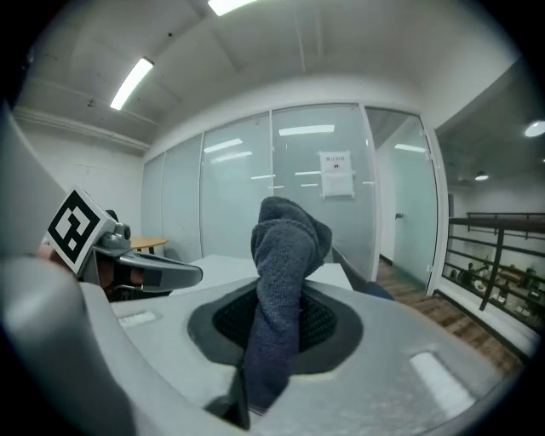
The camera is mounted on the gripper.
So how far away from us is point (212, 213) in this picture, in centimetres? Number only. 166.9
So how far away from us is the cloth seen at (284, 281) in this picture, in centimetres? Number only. 7.5
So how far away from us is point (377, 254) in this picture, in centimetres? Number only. 118.3
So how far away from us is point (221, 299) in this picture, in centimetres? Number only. 6.1
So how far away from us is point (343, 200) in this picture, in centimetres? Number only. 126.7
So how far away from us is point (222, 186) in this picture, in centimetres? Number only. 163.6
